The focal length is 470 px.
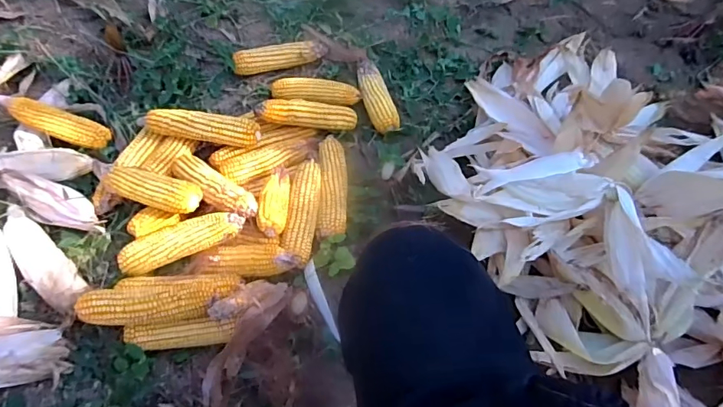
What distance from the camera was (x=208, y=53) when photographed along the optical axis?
1.032 meters

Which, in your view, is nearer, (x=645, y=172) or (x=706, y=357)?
(x=706, y=357)

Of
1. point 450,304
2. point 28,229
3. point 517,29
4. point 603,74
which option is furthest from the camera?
point 517,29

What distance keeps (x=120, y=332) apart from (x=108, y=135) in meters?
0.396

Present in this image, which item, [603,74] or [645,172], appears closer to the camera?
[645,172]

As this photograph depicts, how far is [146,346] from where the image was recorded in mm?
684

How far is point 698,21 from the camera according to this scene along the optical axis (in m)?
1.185

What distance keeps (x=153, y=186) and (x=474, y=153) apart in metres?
0.544

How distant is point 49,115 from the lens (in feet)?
2.761

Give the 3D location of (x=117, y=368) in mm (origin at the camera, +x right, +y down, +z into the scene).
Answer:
(-343, 232, 659)

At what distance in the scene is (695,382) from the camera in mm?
725

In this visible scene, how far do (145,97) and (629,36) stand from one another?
1156mm

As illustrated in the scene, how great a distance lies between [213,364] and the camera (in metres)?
0.644

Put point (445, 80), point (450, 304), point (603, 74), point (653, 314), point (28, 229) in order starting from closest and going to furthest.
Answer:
point (450, 304), point (653, 314), point (28, 229), point (603, 74), point (445, 80)

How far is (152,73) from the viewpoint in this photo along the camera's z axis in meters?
0.932

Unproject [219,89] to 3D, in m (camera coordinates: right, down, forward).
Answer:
(-0.303, -0.243, 0.998)

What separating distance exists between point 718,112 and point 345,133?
80.6cm

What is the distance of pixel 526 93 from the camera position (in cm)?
90.9

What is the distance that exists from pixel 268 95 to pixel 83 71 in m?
0.374

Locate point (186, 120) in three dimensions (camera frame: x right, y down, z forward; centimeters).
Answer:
(-31.3, -14.8, 83.6)

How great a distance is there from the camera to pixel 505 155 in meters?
0.828

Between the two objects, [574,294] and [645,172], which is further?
[645,172]

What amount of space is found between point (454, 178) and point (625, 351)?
1.198 feet
